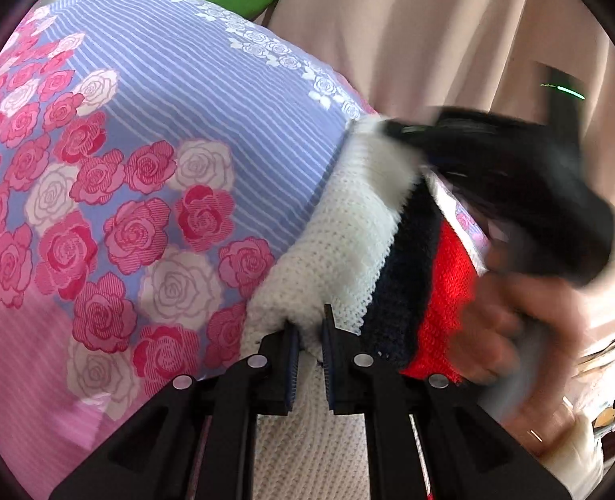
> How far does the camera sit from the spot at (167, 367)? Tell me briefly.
Its depth is about 85 millimeters.
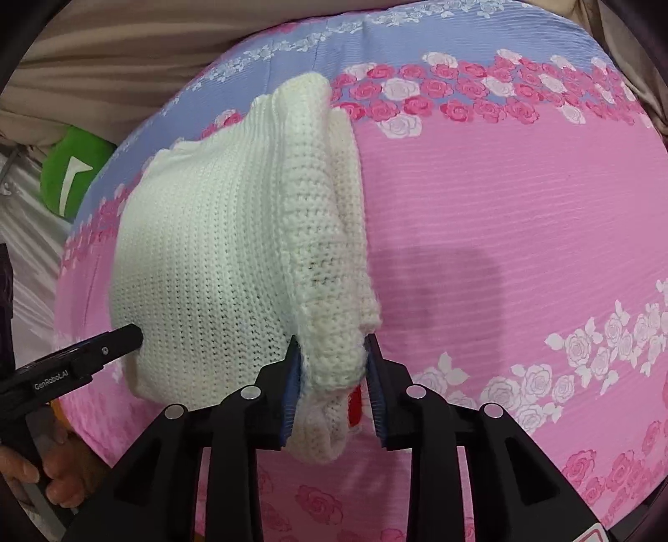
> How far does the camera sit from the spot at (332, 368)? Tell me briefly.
Its depth is about 98 millimeters.
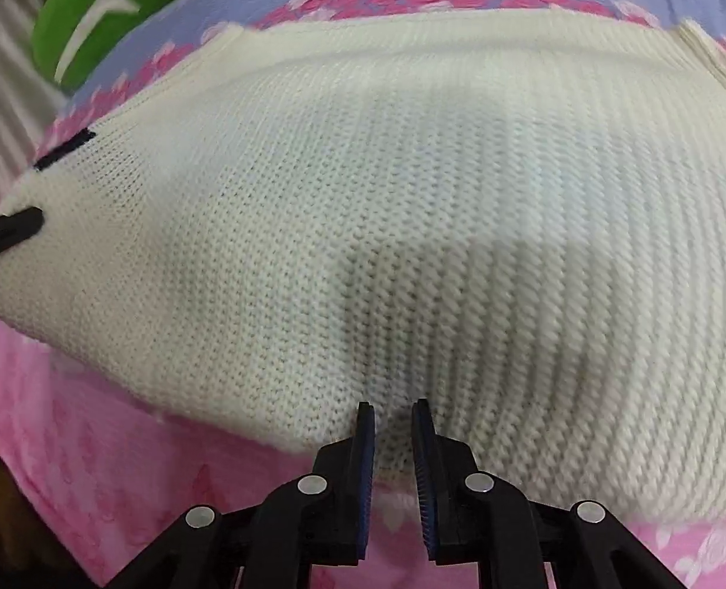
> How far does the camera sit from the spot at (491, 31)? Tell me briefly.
Its depth is about 175 millimeters.
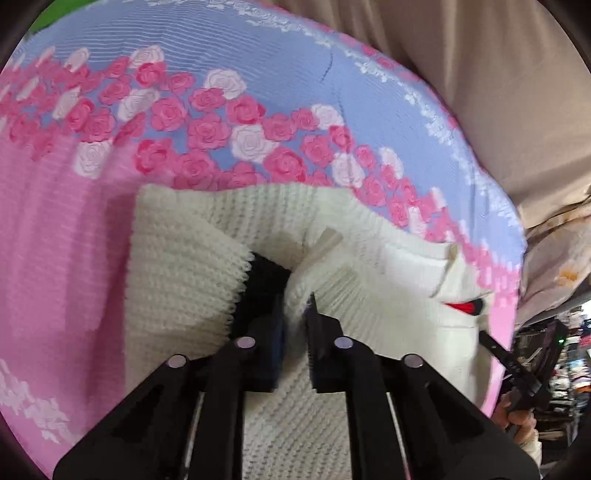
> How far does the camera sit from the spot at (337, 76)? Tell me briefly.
Its depth is about 213 millimeters.
